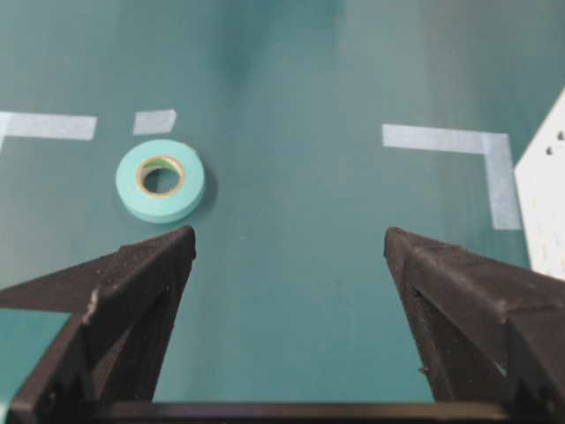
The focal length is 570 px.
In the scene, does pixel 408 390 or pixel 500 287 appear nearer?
pixel 500 287

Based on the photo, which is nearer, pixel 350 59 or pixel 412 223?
pixel 412 223

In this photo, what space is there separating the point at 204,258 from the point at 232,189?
0.050 metres

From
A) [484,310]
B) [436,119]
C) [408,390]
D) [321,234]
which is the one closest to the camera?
[484,310]

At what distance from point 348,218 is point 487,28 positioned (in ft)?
0.655

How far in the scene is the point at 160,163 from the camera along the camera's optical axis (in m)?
0.364

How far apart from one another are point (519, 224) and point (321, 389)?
6.56 inches

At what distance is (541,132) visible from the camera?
0.340 meters

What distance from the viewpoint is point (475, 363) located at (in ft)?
0.398

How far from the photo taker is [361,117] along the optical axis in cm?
39.5

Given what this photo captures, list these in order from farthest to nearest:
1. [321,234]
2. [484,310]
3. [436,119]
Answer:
[436,119], [321,234], [484,310]

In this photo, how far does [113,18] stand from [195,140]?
123 millimetres

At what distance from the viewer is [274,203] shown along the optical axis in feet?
1.193

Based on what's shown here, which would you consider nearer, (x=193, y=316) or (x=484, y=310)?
(x=484, y=310)

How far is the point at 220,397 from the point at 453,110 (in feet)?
0.815

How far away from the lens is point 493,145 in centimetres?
39.2

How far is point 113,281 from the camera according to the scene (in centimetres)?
10.4

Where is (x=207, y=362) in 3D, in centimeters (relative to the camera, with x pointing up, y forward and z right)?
(-7.9, 32.0, -4.0)

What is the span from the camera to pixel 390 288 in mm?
344

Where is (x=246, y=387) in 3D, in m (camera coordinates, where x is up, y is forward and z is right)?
(-0.092, 0.315, -0.018)

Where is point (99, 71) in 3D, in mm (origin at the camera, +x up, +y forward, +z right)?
(103, 399, -125)

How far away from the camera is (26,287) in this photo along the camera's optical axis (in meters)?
0.100

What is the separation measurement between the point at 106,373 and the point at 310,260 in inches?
9.31
